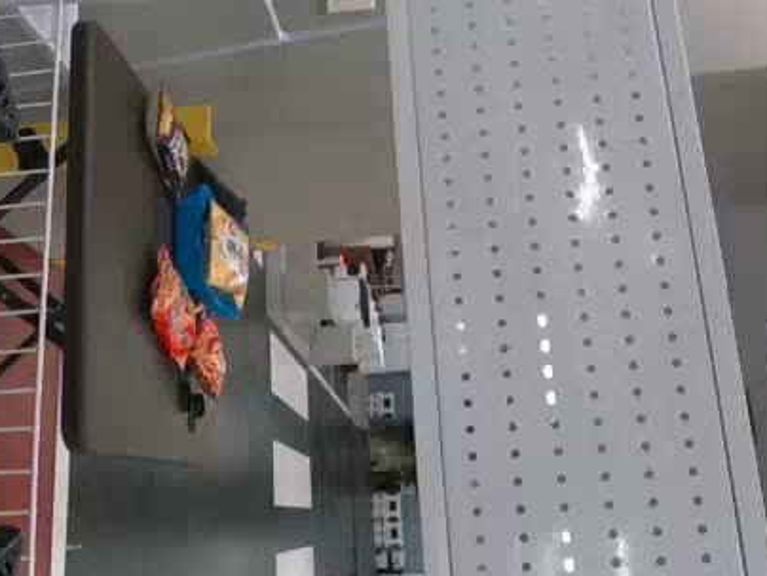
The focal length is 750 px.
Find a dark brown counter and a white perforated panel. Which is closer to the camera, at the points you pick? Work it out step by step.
Dark brown counter: at (111, 259), depth ≈ 132.7 cm
White perforated panel: at (576, 337), depth ≈ 44.4 cm
Depths: 44.4 < 132.7
Closer to the camera: white perforated panel
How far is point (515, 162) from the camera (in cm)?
47.5
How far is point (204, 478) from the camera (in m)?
4.39
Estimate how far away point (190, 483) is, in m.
4.19
